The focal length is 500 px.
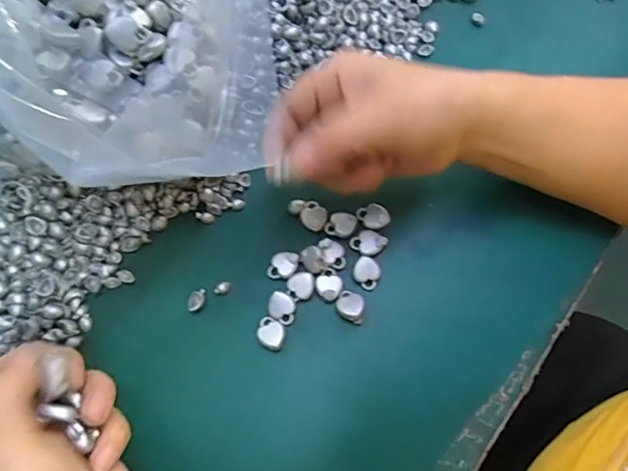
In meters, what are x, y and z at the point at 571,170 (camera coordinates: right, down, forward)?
(0.143, -0.036, 0.284)

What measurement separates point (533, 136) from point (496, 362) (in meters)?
0.130

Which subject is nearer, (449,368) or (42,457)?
(42,457)

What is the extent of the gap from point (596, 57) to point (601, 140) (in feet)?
0.431

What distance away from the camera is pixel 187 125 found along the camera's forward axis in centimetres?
26.7

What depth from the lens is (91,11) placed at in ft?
0.840

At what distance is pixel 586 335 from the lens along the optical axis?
1.356 feet

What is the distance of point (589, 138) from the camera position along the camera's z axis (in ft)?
0.893

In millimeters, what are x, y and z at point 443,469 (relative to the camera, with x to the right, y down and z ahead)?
(71, 128, 274)

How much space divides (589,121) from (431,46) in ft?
0.463

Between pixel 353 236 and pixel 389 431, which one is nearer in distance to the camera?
pixel 389 431

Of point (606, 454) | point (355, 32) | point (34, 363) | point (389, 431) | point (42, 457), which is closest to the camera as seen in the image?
point (42, 457)

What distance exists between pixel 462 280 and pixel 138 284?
20.5 cm

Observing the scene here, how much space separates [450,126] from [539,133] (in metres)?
0.053

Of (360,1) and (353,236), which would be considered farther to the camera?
(360,1)

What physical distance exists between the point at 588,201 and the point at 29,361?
1.013 feet

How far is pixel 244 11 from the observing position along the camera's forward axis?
0.346 metres

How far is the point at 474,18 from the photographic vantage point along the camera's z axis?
37.6 cm

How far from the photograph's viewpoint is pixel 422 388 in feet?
0.949

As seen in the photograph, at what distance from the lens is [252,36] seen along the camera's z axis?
34.3 cm

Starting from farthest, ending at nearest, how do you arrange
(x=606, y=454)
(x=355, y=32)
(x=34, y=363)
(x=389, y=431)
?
(x=355, y=32) → (x=389, y=431) → (x=606, y=454) → (x=34, y=363)

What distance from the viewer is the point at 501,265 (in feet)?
1.043

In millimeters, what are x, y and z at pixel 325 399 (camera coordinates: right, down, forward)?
(6, 96, 291)
